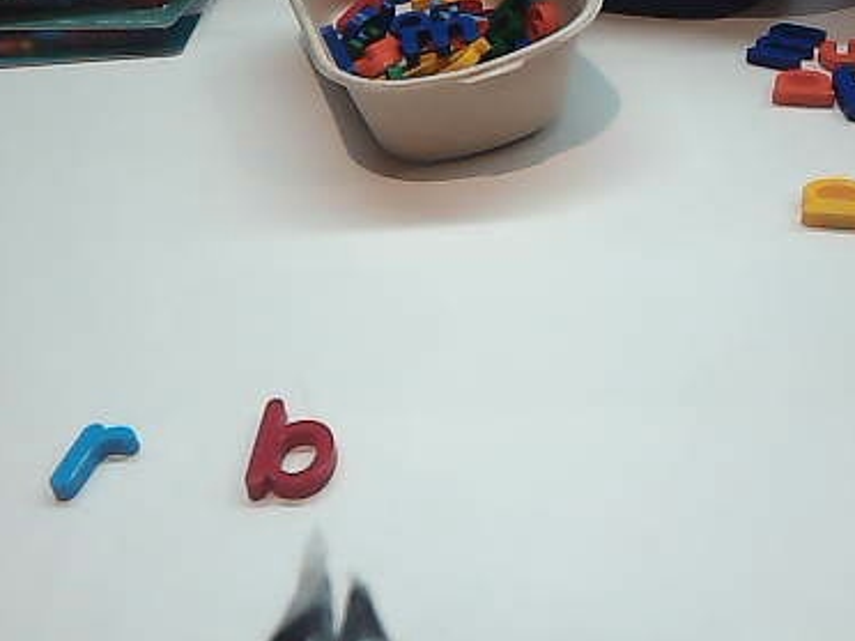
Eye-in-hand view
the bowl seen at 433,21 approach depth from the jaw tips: 37.5 centimetres
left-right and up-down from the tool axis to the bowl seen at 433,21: 0.1 centimetres right and 9.2 centimetres down
